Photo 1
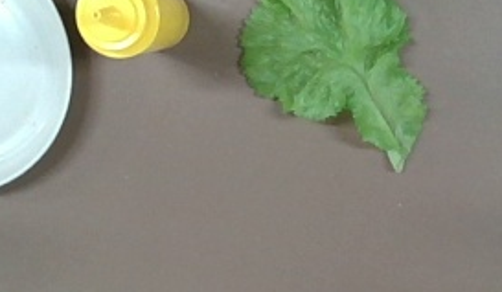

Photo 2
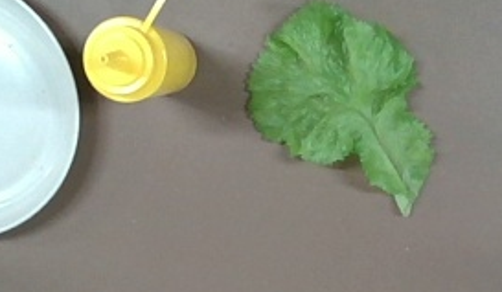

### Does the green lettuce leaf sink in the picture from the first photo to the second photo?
Yes

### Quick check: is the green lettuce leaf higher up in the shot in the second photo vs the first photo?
No

